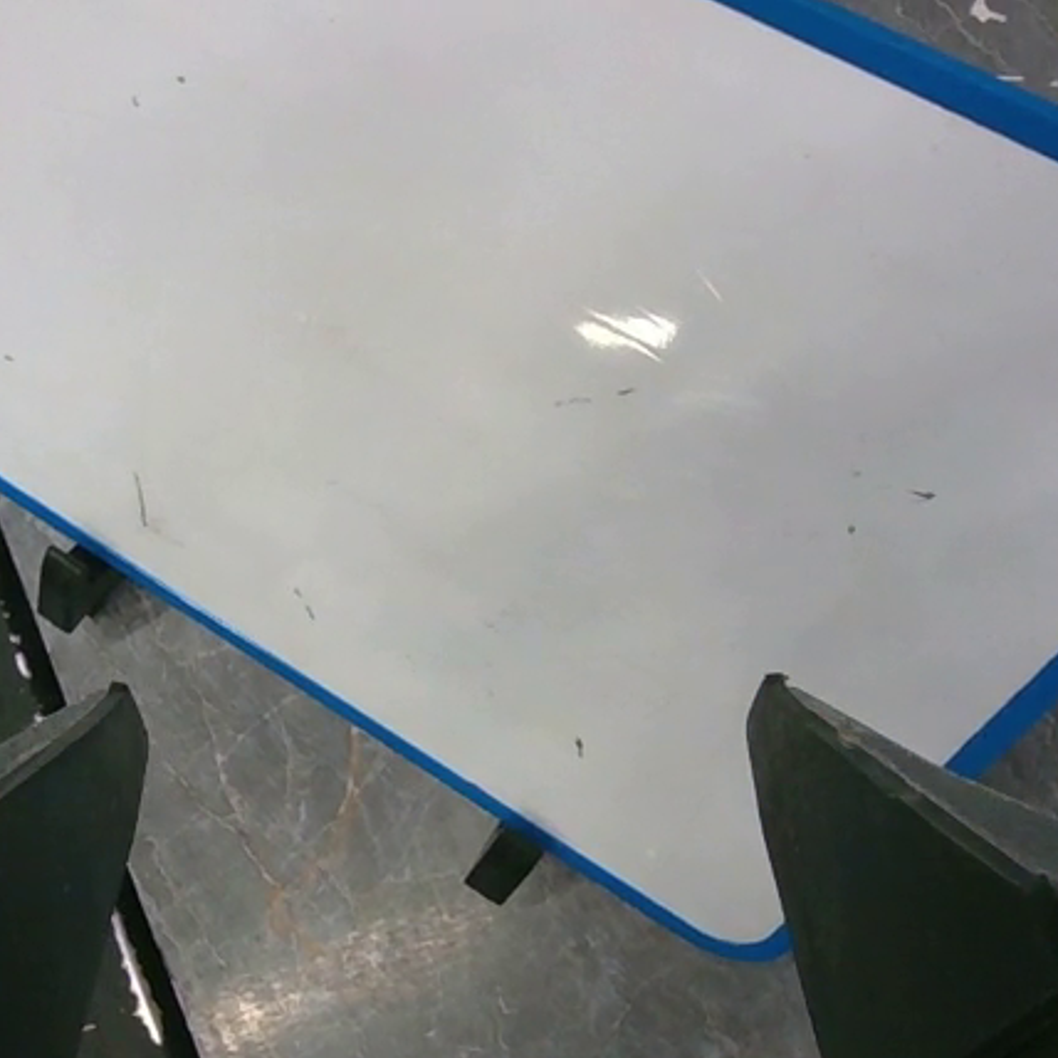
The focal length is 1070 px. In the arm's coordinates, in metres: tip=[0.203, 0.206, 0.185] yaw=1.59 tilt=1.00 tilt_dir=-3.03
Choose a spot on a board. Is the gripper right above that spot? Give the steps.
Board: pixel (478, 438)
Where the gripper would land: (519, 708)
Offset right in the image ≈ -0.005 m
Offset up in the image ≈ 0.058 m
Image right, in the arm's axes = (cos(yaw), sin(yaw)) = (cos(1.59), sin(1.59)) = (-0.019, 1.000)
Image up, in the arm's axes = (-sin(yaw), cos(yaw)) = (-1.000, -0.019)
Move = offset right × image right + offset up × image up = -0.005 × (-0.019, 1.000) + 0.058 × (-1.000, -0.019) = (-0.058, -0.006) m
Target = tip + move = (0.203, 0.206) + (-0.058, -0.006) = (0.145, 0.200) m
Distance to move = √((-0.058)² + (-0.006)²) = 0.058 m
Lined up (within 0.02 m)? 0.058 ≥ 0.02, so no
